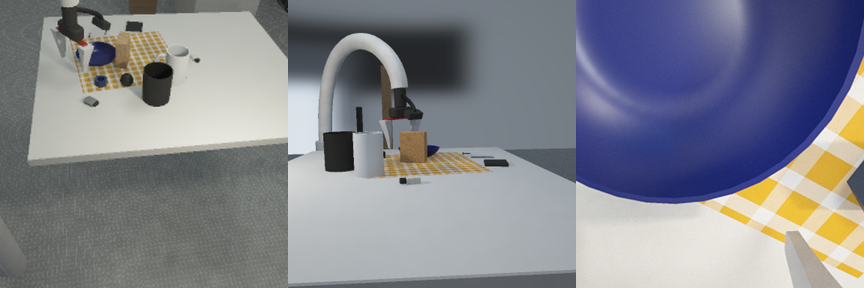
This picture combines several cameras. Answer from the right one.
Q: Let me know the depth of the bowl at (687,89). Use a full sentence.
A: Measured from the camera, the bowl at (687,89) is 0.129 metres away.
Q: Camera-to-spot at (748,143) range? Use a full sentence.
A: The spot at (748,143) sits 0.124 metres from the camera.
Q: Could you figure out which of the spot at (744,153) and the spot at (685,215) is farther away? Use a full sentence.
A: Of the spot at (744,153) and the spot at (685,215), the camera is farther from the spot at (685,215).
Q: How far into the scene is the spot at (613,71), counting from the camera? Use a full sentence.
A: The camera is separated from the spot at (613,71) by 0.127 metres.
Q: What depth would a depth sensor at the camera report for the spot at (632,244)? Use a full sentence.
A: From the viewpoint of this photo, the spot at (632,244) is 0.174 metres away.
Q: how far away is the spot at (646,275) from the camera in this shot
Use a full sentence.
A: In camera coordinates, the spot at (646,275) has a depth of 0.184 metres.
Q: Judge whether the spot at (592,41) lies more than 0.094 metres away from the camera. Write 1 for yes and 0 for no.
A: 1
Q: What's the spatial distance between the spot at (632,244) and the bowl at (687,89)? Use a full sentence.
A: Between the spot at (632,244) and the bowl at (687,89), the distance is 0.104 metres.
